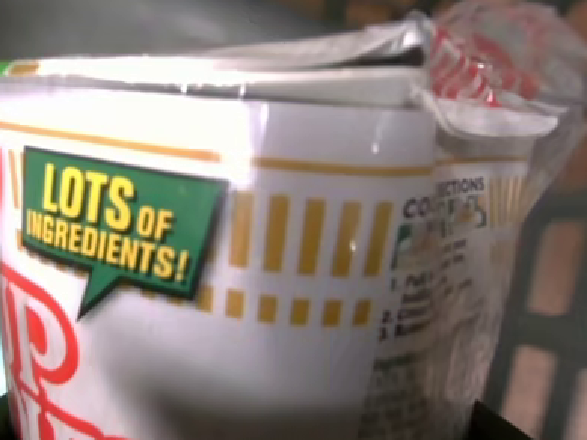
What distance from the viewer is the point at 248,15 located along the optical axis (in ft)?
0.709

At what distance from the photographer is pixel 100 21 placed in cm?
20.7

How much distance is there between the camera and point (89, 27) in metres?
0.206

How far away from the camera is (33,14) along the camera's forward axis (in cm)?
20.2

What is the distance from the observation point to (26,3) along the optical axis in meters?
0.201

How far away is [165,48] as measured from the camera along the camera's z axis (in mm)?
212

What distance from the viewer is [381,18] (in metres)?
0.208
